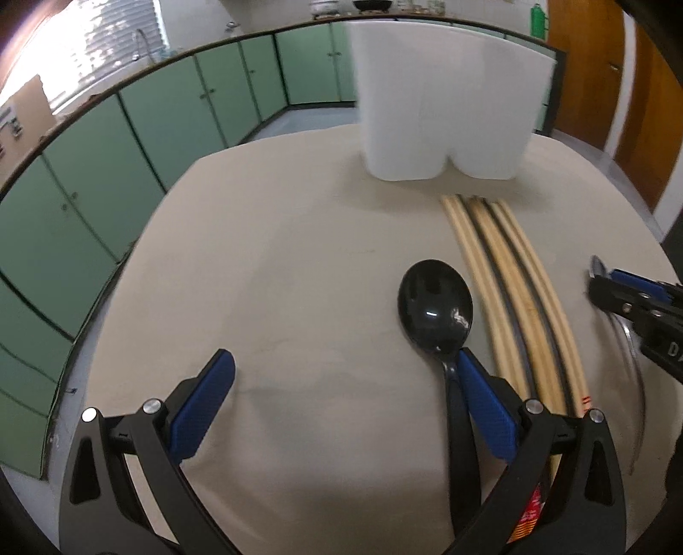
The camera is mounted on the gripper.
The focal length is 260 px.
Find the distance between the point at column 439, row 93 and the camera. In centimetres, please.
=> roughly 12.8 centimetres
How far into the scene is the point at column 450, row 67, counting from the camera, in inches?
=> roughly 4.3 inches
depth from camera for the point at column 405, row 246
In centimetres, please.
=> roughly 15.2 centimetres
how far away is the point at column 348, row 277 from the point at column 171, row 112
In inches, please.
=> roughly 55.3 inches
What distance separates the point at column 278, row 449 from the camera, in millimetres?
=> roughly 95 millimetres
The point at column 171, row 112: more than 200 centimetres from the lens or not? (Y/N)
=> N
